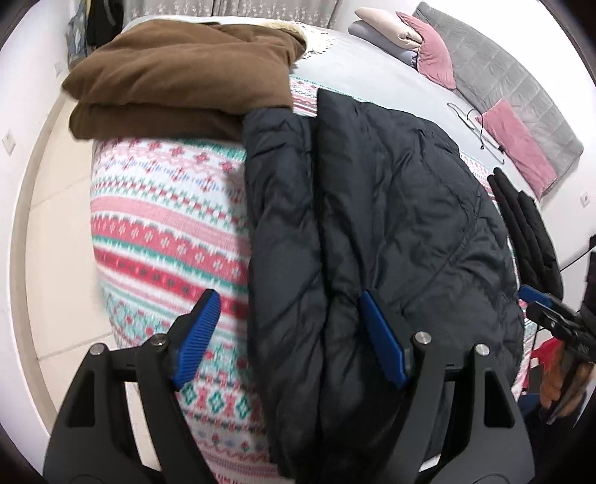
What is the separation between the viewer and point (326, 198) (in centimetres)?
13.3

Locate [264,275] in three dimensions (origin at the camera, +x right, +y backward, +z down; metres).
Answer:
(-0.013, -0.115, 0.018)

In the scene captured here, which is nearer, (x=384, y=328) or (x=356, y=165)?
(x=384, y=328)

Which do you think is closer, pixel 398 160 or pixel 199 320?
pixel 199 320

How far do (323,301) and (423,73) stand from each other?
181.8cm

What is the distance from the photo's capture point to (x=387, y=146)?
159mm

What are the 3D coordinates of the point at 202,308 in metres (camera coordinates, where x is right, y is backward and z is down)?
(-0.039, -0.095, 0.031)

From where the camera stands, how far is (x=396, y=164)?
0.156 metres

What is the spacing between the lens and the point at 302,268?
0.121 meters

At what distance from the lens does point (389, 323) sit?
3.41 inches

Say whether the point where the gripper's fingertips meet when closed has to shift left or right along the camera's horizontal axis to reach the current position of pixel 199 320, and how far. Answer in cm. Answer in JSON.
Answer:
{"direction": "left", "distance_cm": 3.8}

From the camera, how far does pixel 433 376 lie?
0.171 ft

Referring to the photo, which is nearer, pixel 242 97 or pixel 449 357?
pixel 449 357

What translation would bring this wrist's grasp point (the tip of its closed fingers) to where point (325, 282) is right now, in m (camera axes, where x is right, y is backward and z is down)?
(0.019, 0.008, -0.012)

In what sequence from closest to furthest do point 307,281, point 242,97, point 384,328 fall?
point 384,328 → point 307,281 → point 242,97

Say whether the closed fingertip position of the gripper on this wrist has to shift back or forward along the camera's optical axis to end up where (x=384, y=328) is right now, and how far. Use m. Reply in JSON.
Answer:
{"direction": "back", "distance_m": 0.045}

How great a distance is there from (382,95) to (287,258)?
2.395ft

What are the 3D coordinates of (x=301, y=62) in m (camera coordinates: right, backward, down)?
(0.036, -0.565, -0.553)

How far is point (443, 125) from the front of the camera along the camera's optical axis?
0.658 m

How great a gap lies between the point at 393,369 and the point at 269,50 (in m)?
0.356

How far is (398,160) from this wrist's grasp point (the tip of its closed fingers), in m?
0.130

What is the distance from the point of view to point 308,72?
0.528m

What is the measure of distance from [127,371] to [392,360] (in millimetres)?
95

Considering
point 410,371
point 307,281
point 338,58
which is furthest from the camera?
point 338,58

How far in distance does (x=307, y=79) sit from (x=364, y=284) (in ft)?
1.897

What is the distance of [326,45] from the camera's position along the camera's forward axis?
2.547ft

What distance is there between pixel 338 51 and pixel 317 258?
3.624 feet
